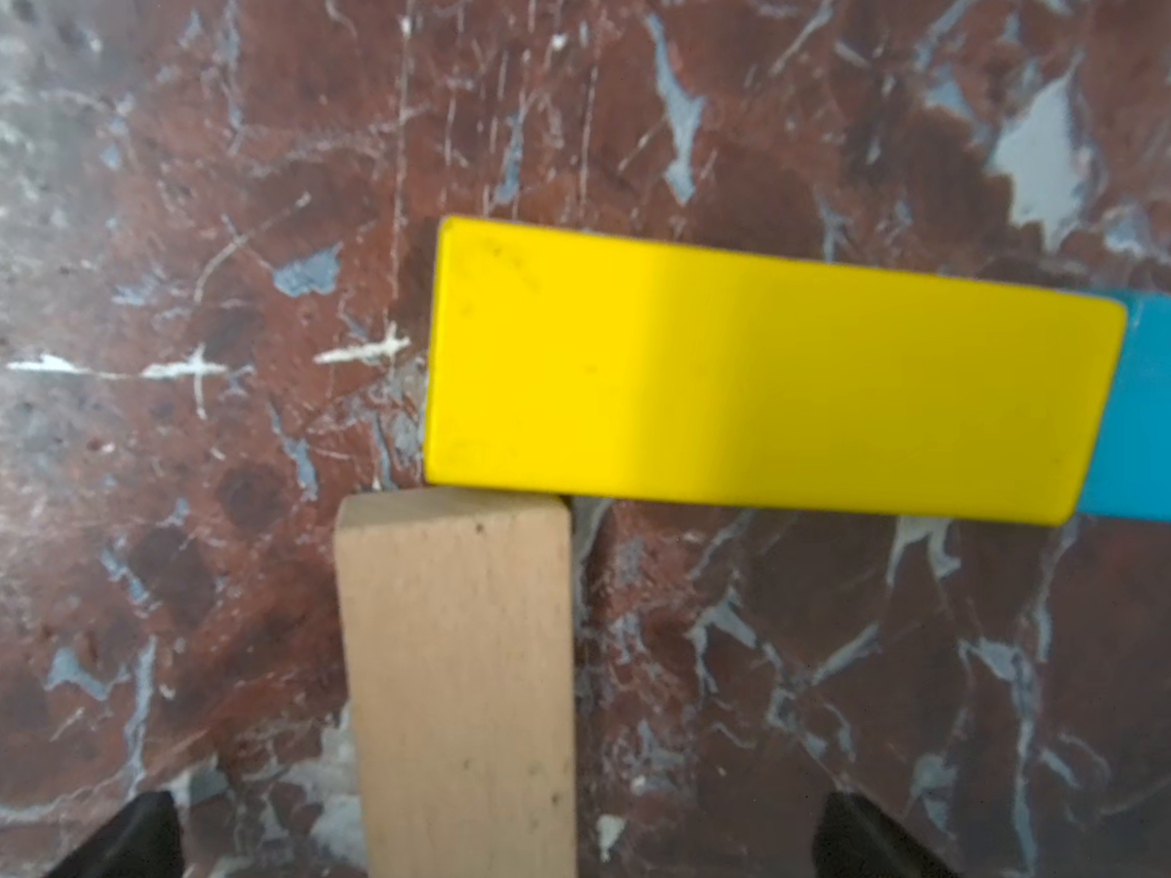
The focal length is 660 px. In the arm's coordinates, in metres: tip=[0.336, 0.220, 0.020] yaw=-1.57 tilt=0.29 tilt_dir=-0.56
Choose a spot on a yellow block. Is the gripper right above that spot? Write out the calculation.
Yellow block: pixel (636, 370)
Spot straight below the gripper: (500, 818)
Error right in the image ~ 0.016 m
Error up in the image ~ 0.061 m
Image right, in the arm's axes = (cos(yaw), sin(yaw)) = (cos(-1.57), sin(-1.57)) = (0.001, -1.000)
Image up, in the arm's axes = (-sin(yaw), cos(yaw)) = (1.000, 0.001)
Move = error right * image right + error up * image up = 0.016 * (0.001, -1.000) + 0.061 * (1.000, 0.001) = (0.061, -0.016) m
Goal = tip + move = (0.336, 0.220) + (0.061, -0.016) = (0.397, 0.204) m
Distance to move = sqrt(0.061**2 + (-0.016)**2) = 0.063 m
Lined up (within 0.02 m)? 0.063 >= 0.02, so no
